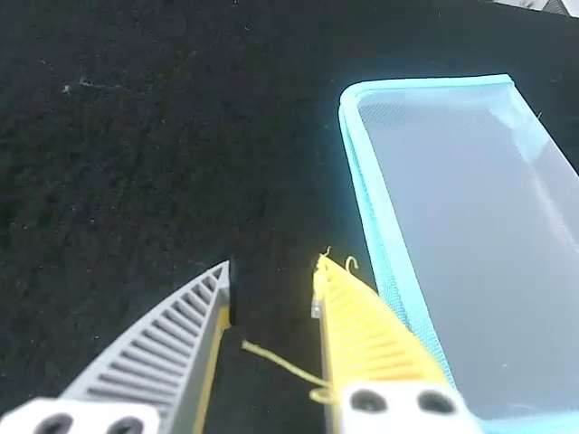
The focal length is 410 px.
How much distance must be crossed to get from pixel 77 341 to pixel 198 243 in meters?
0.085

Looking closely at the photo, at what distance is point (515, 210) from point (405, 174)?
0.076m

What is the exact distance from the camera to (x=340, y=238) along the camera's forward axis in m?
0.260

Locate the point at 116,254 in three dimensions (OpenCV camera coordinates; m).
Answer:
(-0.109, 0.022, 0.258)

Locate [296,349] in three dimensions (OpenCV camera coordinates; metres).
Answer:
(0.004, 0.068, 0.212)

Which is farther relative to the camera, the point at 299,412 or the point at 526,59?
the point at 526,59

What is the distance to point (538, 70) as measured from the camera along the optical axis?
0.389 meters

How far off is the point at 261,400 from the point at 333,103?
258mm

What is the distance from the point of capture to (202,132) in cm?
34.2

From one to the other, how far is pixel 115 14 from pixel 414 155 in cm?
41.0

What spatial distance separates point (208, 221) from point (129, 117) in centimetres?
15.3

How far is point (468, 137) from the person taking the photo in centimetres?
32.0

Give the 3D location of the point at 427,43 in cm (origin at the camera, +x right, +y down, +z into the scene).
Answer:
(14.5, -18.5, 43.2)

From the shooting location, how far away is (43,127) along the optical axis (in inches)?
13.91

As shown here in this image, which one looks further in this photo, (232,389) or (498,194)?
(498,194)

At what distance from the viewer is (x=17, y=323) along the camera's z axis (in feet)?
0.752

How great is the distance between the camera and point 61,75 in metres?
0.412

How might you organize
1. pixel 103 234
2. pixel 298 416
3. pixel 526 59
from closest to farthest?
1. pixel 298 416
2. pixel 103 234
3. pixel 526 59

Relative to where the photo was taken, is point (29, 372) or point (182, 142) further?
point (182, 142)

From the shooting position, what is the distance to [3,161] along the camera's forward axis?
322 millimetres

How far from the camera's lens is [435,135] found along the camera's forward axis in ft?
1.053

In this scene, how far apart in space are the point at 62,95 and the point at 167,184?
7.04 inches

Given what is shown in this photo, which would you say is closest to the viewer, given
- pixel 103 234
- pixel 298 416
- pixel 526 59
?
pixel 298 416
